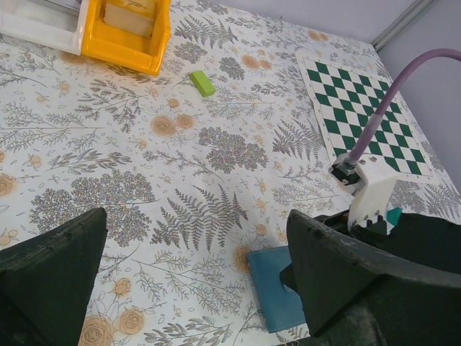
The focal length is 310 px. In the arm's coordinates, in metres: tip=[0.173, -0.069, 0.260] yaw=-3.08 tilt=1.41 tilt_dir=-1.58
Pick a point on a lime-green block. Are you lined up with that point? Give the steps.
Lime-green block: at (202, 83)
Where the gripper would land, going straight down: (115, 296)
Gap right in the image: about 0.105 m
Gap up in the image: about 0.366 m
Image right, in the arm's axes = (cos(yaw), sin(yaw)) = (cos(-3.08), sin(-3.08)) = (-0.998, -0.062)
Image up, in the arm's axes = (-sin(yaw), cos(yaw)) = (0.062, -0.998)
Move = gap right * image right + gap up * image up = 0.105 * (-0.998, -0.062) + 0.366 * (0.062, -0.998) = (-0.082, -0.372) m
Goal = tip + move = (0.173, -0.069) + (-0.082, -0.372) = (0.091, -0.441) m
Length of the move = sqrt((-0.082)^2 + (-0.372)^2) = 0.381 m
Lined up (within 0.02 m)? 0.381 >= 0.02, so no
